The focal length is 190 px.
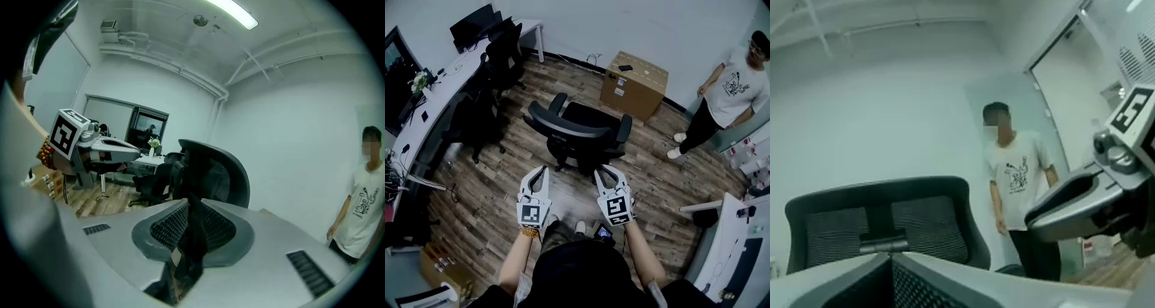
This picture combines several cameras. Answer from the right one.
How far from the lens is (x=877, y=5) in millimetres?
1857

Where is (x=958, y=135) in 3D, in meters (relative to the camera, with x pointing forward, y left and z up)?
(2.099, 0.037, 0.203)

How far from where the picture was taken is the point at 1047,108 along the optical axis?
2538 mm

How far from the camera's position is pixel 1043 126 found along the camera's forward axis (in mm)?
2510

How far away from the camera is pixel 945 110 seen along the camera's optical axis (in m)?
2.125

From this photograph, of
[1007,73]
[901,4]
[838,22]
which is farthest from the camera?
[1007,73]

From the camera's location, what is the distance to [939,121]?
2.067m

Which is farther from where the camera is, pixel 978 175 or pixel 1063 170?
pixel 1063 170

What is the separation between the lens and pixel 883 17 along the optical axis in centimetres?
204.0

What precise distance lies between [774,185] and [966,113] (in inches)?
89.52

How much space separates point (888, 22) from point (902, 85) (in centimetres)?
102.9

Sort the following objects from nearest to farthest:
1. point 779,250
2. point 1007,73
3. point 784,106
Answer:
point 779,250, point 784,106, point 1007,73

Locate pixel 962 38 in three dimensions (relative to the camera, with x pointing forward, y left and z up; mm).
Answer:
(2562, -91, 1646)

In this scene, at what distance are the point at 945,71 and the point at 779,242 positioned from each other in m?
2.714

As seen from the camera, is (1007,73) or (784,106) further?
(1007,73)

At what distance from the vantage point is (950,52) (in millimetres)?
2400

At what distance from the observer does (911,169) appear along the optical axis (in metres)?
1.820

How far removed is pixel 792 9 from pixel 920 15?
5.481ft

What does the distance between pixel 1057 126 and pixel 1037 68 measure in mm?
781

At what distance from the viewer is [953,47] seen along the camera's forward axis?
8.034 feet

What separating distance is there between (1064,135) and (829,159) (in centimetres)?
269.9

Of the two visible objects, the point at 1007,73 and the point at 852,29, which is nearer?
the point at 852,29

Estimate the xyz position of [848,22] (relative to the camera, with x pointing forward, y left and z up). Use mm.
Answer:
(1821, 1302, 1756)
